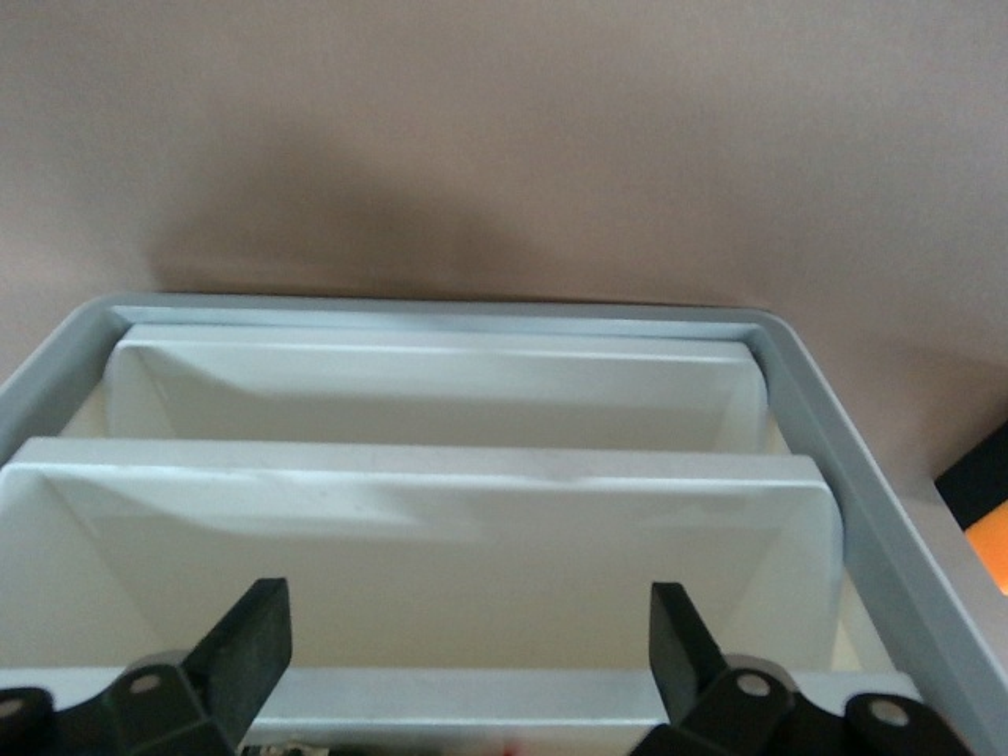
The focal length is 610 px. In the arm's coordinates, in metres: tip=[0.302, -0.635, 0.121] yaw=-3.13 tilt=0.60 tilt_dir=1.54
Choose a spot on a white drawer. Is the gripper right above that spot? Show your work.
White drawer: at (426, 536)
Going straight down, the gripper lands at: (470, 615)
Offset right in the picture: about -0.018 m
Offset up in the picture: about -0.017 m (measured in the arm's xy plane; from this camera angle, the point appears above the landing spot)
Picture right, in the arm's axes = (cos(yaw), sin(yaw)) = (cos(-3.13), sin(-3.13)) = (-1.000, -0.012)
Picture up, in the arm's axes = (-sin(yaw), cos(yaw)) = (0.012, -1.000)
Move = offset right * picture right + offset up * picture up = -0.018 * (-1.000, -0.012) + (-0.017) * (0.012, -1.000) = (0.018, 0.017) m
Goal = tip + move = (0.302, -0.635) + (0.018, 0.017) = (0.320, -0.618) m
Length of the move = sqrt(0.018^2 + 0.017^2) = 0.025 m
Lined up (within 0.02 m)? 0.025 >= 0.02, so no
